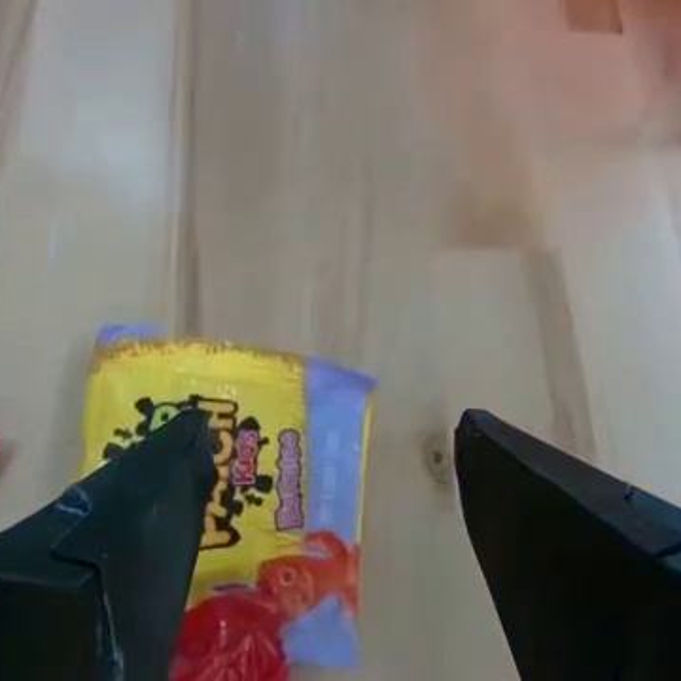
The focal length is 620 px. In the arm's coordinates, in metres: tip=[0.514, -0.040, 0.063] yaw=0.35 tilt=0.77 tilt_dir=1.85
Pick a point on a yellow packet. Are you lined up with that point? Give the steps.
Yellow packet: at (233, 481)
Spot straight below the gripper: (311, 491)
Error right in the picture ≈ -0.020 m
Error up in the picture ≈ 0.002 m
Picture right, in the arm's axes = (cos(yaw), sin(yaw)) = (cos(0.35), sin(0.35)) = (0.939, 0.343)
Picture up, in the arm's axes = (-sin(yaw), cos(yaw)) = (-0.343, 0.939)
Move = error right × picture right + error up × picture up = -0.020 × (0.939, 0.343) + 0.002 × (-0.343, 0.939) = (-0.019, -0.005) m
Goal = tip + move = (0.514, -0.040) + (-0.019, -0.005) = (0.495, -0.045) m
Length of the move = √((-0.019)² + (-0.005)²) = 0.01965 m
Lined up (within 0.02 m)? 0.01965 < 0.02, so yes
